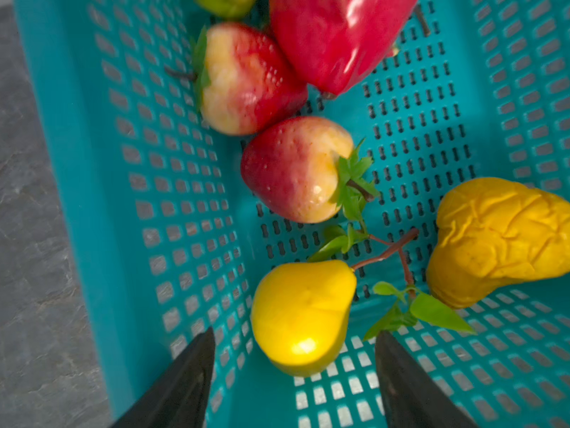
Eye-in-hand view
The yellow fruit @ x=301, y=307 sits 0.124 m from the camera.
From the lens, the wrinkled orange fruit @ x=497, y=241 is about 0.126 m away.
The Euclidean distance from the point at x=196, y=94 to the yellow fruit @ x=301, y=307 measures 0.129 m.
In camera coordinates, the point at x=10, y=396 has a depth of 0.190 m.
